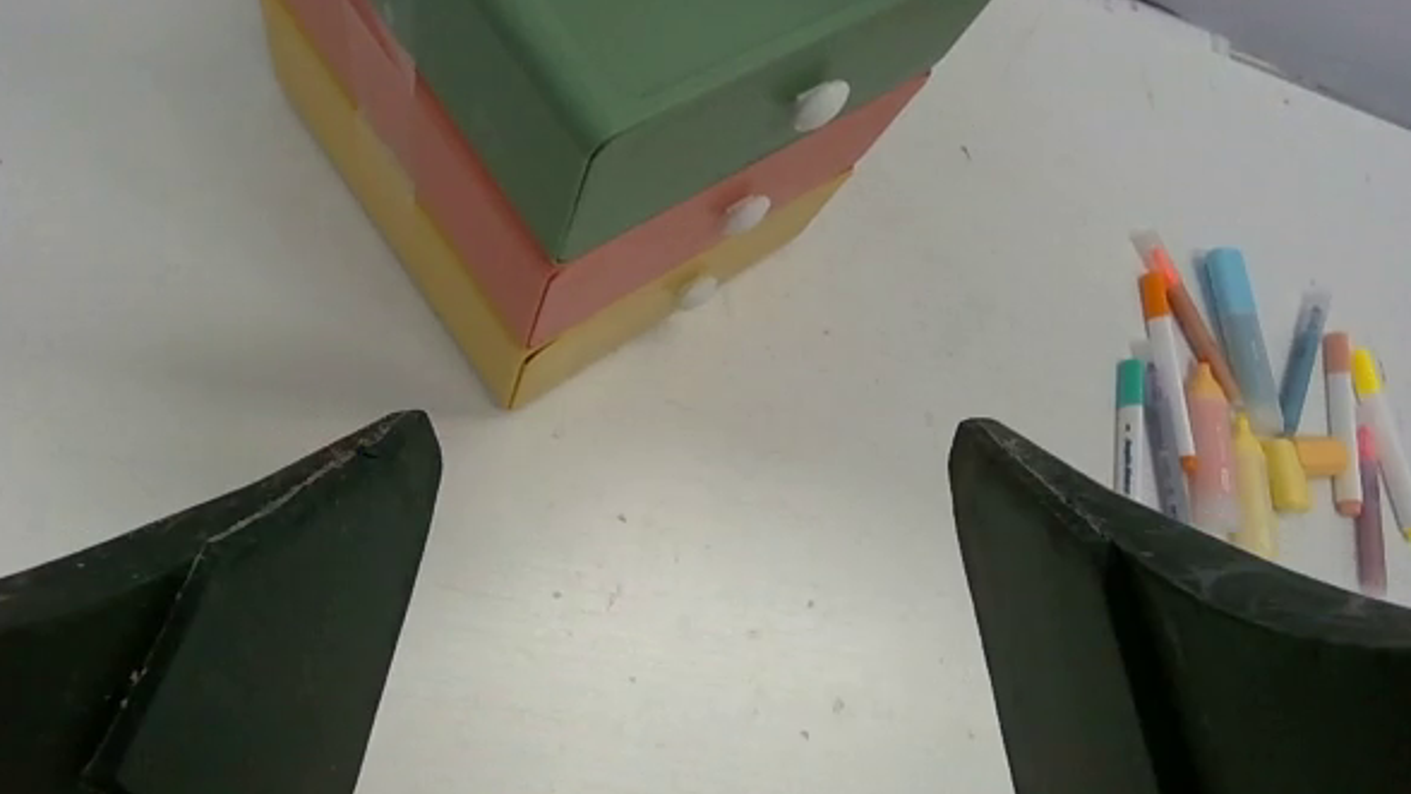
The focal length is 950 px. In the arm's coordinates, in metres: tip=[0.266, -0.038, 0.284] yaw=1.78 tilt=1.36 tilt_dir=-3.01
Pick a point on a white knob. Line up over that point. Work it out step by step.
White knob: at (819, 104)
Going straight down, the gripper lands at: (485, 654)
Offset right in the image ≈ 0.063 m
Offset up in the image ≈ 0.144 m
Image right, in the arm's axes = (cos(yaw), sin(yaw)) = (cos(1.78), sin(1.78)) = (-0.208, 0.978)
Image up, in the arm's axes = (-sin(yaw), cos(yaw)) = (-0.978, -0.208)
Move = offset right × image right + offset up × image up = 0.063 × (-0.208, 0.978) + 0.144 × (-0.978, -0.208) = (-0.154, 0.032) m
Target = tip + move = (0.266, -0.038) + (-0.154, 0.032) = (0.112, -0.006) m
Length of the move = √((-0.154)² + 0.032²) = 0.157 m
Already lined up (within 0.02 m)? 0.157 ≥ 0.02, so no
